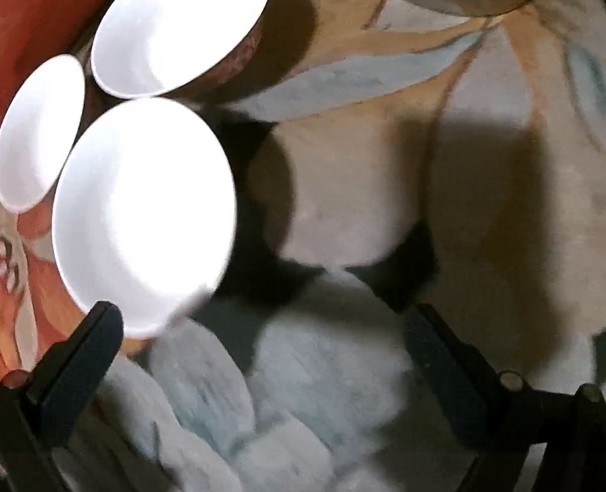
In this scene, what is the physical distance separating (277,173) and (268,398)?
116mm

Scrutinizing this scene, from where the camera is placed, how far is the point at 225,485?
16.5 cm

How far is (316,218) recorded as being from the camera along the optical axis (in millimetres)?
165

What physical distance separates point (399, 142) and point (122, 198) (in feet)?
0.493

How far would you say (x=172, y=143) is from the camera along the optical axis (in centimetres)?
15.5

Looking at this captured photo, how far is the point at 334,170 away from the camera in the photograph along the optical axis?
0.541ft

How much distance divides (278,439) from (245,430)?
0.063ft

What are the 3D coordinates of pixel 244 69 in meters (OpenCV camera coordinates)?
(-0.032, -0.103, 0.178)

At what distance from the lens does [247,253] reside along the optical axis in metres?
0.171

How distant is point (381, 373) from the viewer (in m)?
0.154

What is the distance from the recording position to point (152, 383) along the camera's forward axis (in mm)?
177

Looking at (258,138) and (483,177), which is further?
(258,138)

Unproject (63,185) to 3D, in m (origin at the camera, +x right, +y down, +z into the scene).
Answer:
(-0.126, -0.030, 0.147)

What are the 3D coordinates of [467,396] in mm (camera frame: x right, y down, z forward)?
(43, 39, 74)

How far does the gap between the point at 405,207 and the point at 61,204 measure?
17.5 centimetres

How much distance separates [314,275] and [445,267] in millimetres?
63

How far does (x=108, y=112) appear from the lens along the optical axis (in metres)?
0.147

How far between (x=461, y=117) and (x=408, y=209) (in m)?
0.057

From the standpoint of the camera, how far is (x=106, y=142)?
15.6cm

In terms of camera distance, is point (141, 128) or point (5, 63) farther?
point (5, 63)
